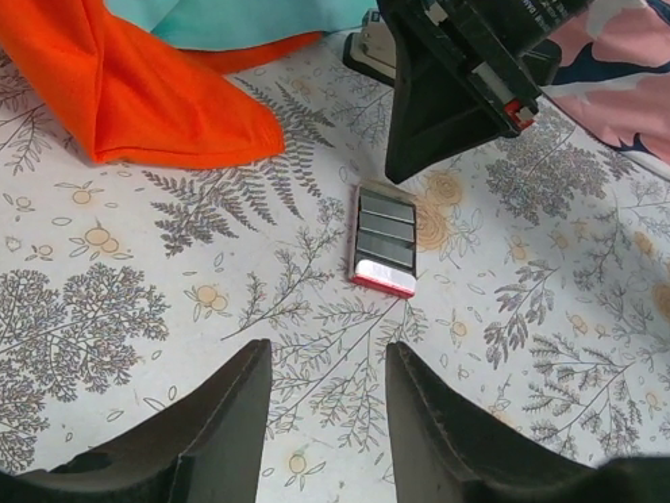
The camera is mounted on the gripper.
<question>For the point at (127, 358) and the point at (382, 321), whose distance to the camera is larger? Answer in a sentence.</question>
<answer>The point at (382, 321) is the more distant one.</answer>
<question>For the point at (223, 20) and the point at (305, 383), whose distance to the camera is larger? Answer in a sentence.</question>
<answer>The point at (223, 20) is the more distant one.</answer>
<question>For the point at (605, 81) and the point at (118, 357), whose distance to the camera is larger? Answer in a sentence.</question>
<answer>The point at (605, 81) is the more distant one.</answer>
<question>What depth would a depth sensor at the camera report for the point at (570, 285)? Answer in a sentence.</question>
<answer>It's 40.5 centimetres away.</answer>
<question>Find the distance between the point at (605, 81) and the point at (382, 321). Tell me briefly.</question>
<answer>Close to 32.2 centimetres.</answer>
